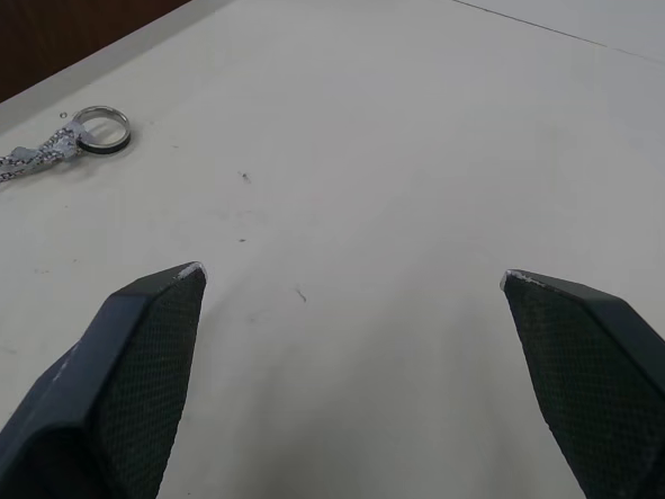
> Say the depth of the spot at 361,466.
~10.6cm.
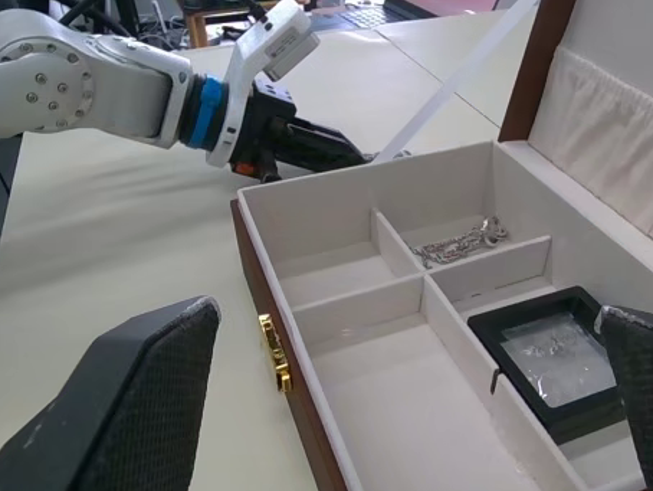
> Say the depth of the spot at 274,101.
~37.9cm.
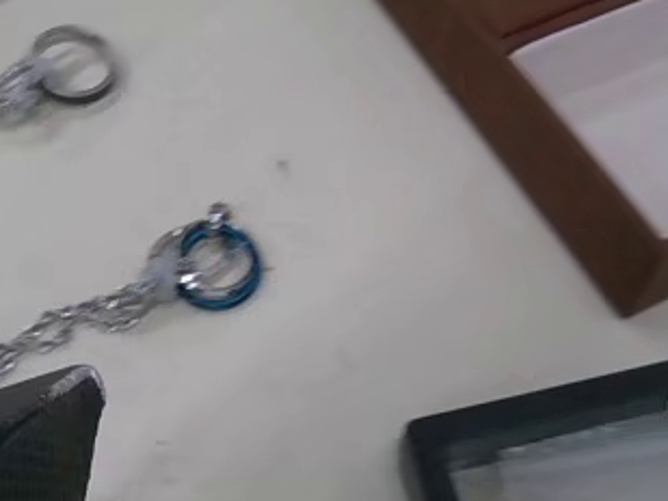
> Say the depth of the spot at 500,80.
~20.5cm.
